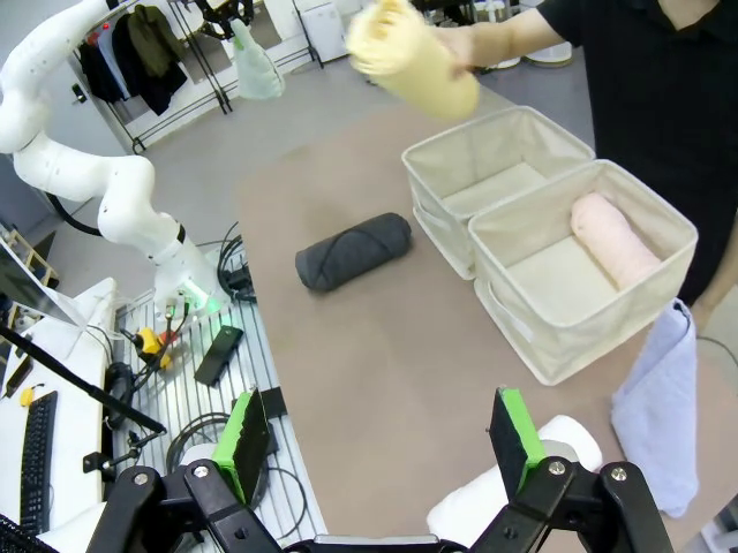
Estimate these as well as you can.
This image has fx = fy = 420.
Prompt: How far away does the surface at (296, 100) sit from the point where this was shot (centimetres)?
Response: About 338 centimeters

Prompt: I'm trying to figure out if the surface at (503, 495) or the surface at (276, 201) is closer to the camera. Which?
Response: The surface at (503, 495)

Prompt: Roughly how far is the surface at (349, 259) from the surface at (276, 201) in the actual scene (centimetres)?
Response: About 36 centimeters

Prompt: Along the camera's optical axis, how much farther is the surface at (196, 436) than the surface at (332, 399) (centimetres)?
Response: About 17 centimeters

